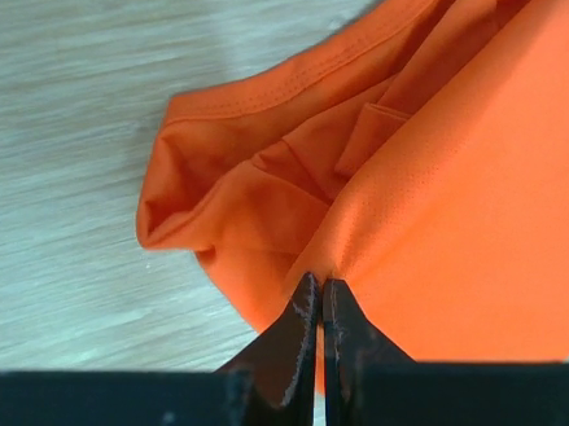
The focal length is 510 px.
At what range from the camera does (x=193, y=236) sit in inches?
7.96

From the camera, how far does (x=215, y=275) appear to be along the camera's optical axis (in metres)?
0.21

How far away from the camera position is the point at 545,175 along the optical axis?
219 millimetres

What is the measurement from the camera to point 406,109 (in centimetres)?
21.2

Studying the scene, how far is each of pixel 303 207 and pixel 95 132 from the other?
0.09 meters

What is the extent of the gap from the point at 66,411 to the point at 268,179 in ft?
0.57

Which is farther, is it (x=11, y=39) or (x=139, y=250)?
(x=139, y=250)

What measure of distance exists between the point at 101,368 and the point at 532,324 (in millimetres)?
208

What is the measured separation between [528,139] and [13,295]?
0.740ft

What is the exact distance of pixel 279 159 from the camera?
0.21 m

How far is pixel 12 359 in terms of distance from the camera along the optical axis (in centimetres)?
22.6

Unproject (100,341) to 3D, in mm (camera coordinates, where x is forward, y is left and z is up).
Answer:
(232, 81, -57)

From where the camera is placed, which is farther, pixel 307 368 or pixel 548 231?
pixel 548 231

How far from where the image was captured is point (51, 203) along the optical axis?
0.21m

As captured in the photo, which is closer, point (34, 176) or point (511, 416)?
point (511, 416)

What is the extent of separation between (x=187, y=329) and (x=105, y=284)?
0.04m

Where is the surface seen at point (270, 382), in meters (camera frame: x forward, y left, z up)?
(0.075, 0.002, -0.025)

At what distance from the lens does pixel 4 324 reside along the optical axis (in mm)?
221

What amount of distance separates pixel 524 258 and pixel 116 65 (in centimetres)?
19.6

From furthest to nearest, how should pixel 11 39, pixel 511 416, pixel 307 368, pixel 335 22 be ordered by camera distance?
pixel 335 22 > pixel 11 39 > pixel 307 368 > pixel 511 416

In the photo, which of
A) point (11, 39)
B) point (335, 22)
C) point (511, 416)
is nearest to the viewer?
point (511, 416)

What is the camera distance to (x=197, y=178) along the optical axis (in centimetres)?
21.1

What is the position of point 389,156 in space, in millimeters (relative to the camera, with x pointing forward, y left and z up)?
(183, -38, 21)
